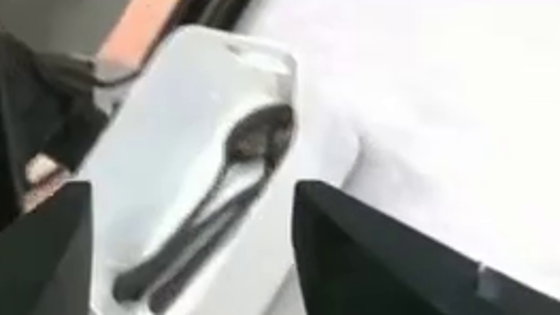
### Measure how far point x=37, y=296 and point x=275, y=152 are from each other. Use centimetres. A rough figure will do.
40cm

### Is point x=145, y=211 in excess of 30cm from the lens?
yes

### How far would I have to move to get from point x=145, y=211 to point x=394, y=58 in a straight line? Use centimetres. A rough figure will do.
20cm

### Less than 100cm between the lens and point x=275, y=152?
yes

